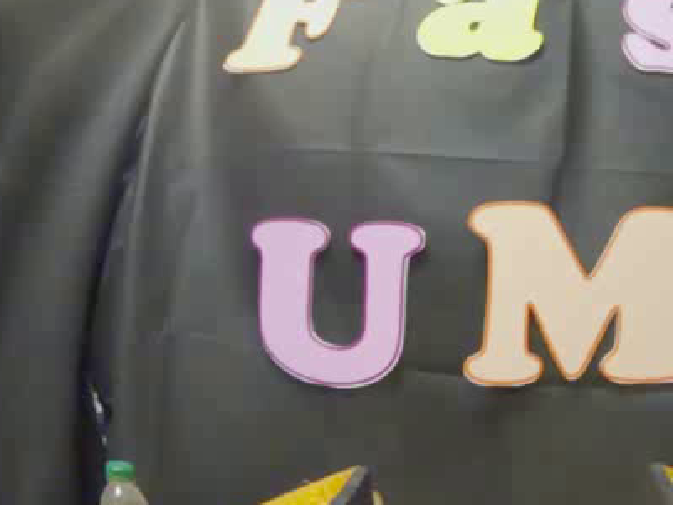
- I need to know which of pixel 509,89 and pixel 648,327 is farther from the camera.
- Pixel 509,89.
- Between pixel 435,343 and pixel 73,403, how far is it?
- 0.701 metres.
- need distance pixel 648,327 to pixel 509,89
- 0.502 metres.
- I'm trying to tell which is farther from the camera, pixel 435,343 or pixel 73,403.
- Pixel 73,403.
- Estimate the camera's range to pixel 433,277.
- 0.822 metres.
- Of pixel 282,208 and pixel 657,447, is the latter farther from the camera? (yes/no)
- No.
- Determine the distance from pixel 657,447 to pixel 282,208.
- 0.739 metres.
